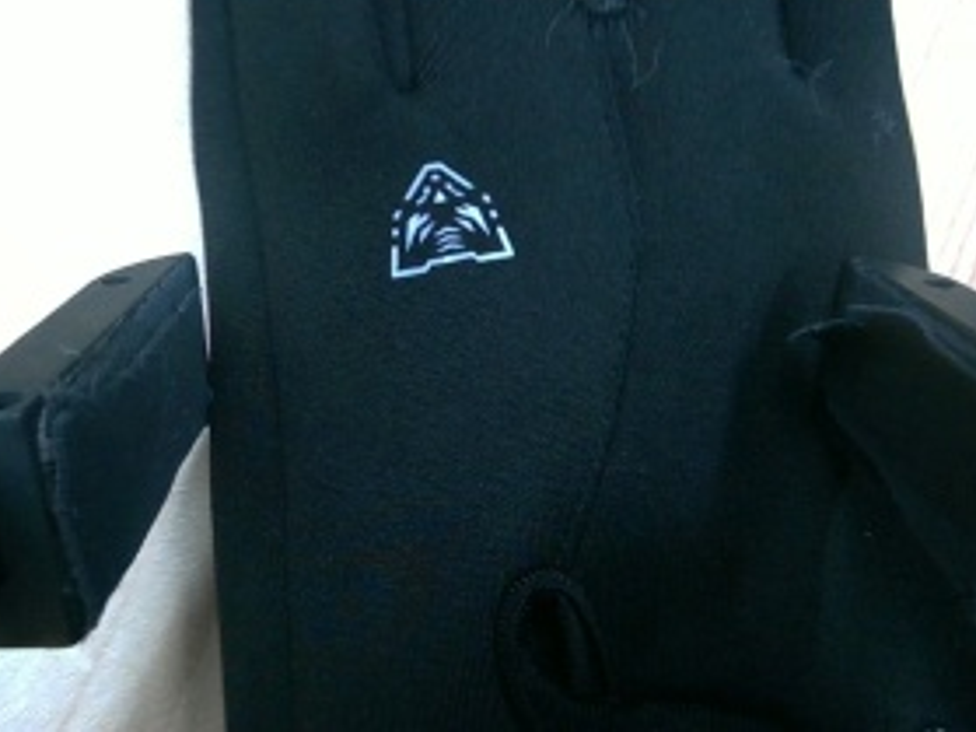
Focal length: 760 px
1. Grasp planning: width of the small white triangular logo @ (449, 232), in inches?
About 0.6 inches.
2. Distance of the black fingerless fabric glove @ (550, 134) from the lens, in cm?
About 11.2 centimeters.
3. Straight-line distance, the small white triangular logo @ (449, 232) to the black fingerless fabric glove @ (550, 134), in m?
About 0.023 meters.
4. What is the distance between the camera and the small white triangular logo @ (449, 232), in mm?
About 104 millimeters.
